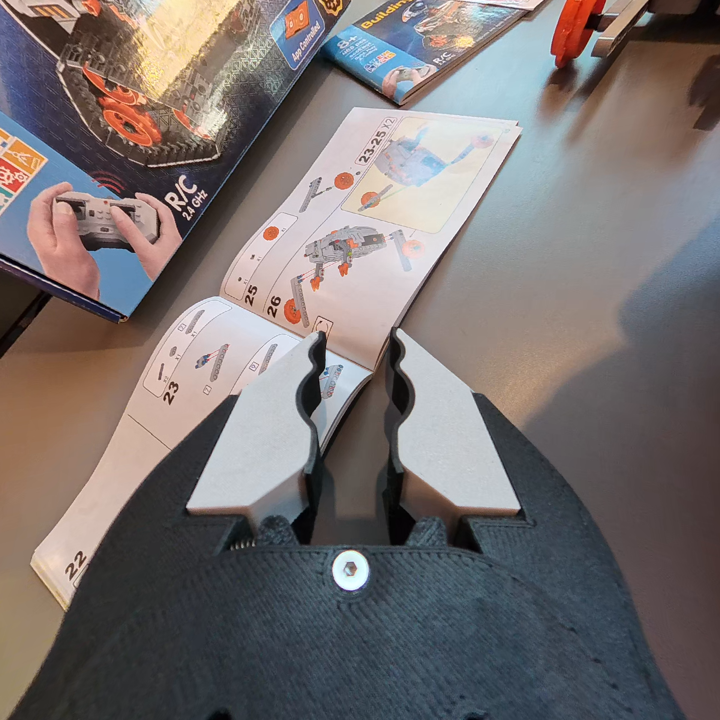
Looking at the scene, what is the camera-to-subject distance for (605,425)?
12.4cm

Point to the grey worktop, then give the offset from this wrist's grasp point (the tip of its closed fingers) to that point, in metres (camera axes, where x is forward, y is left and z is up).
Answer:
(584, 350), offset (-0.017, -0.102, -0.010)

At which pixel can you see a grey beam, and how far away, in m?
(620, 30), 0.160 m

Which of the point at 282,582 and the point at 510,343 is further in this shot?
the point at 510,343

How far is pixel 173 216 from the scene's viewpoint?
0.195 metres

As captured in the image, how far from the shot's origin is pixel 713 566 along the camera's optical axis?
4.02 inches

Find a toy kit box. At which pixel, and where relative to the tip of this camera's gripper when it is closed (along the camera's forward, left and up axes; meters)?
(117,136), offset (0.018, 0.136, 0.112)

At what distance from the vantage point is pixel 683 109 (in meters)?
0.163

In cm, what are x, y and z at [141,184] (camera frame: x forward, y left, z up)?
(18.2, 13.1, 10.6)

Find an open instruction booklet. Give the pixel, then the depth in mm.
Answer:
[350,249], 185 mm

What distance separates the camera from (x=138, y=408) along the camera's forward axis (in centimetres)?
17.4

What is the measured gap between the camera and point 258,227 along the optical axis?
221 millimetres

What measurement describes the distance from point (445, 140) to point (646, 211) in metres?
0.122

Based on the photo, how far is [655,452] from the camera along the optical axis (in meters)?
0.117

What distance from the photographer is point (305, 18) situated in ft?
0.743

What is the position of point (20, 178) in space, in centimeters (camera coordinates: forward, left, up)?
(15.0, 16.8, 9.0)

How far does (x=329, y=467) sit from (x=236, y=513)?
0.088 m

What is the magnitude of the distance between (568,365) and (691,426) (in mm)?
46

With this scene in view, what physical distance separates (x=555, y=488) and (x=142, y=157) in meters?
0.254

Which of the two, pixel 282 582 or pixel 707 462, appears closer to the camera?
pixel 282 582

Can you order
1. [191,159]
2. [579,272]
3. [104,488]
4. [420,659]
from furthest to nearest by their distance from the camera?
[191,159] > [104,488] > [579,272] > [420,659]
